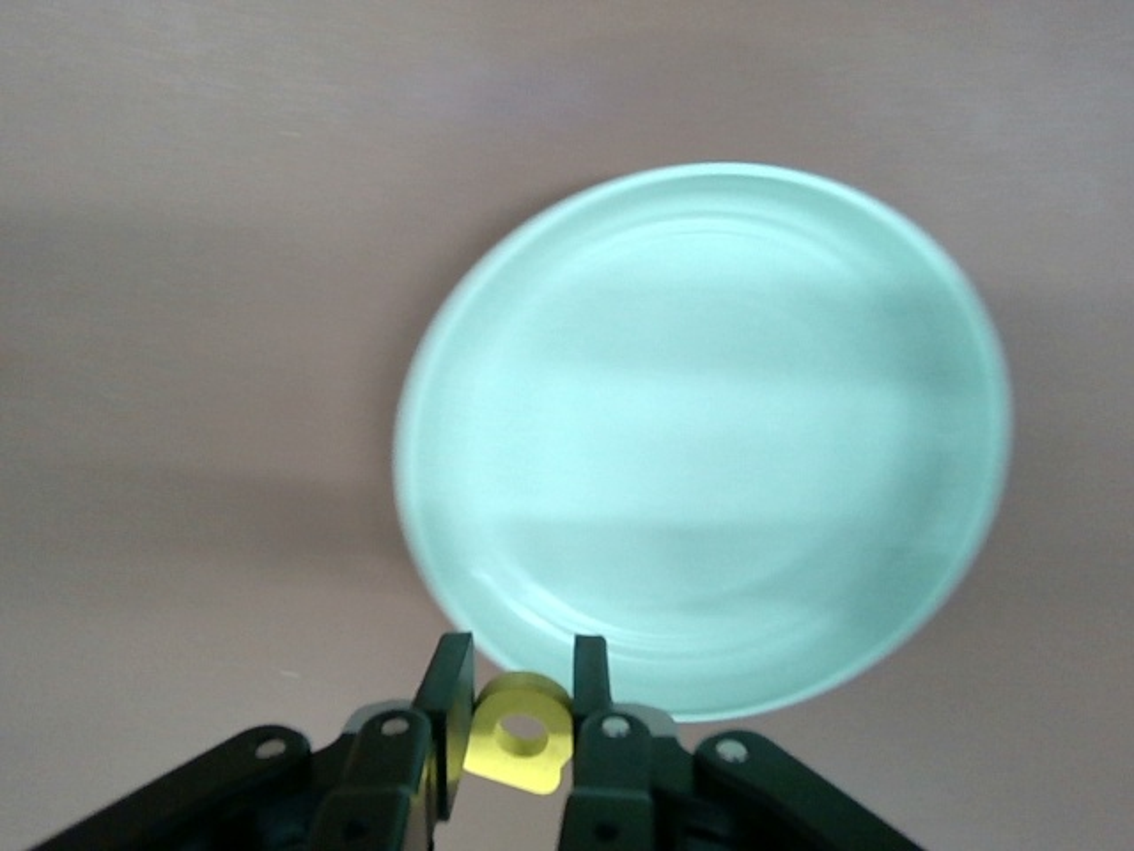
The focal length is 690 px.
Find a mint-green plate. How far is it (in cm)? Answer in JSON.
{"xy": [702, 417], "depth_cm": 24.1}
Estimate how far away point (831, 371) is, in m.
0.236
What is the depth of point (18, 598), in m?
0.265
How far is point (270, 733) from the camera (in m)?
0.113
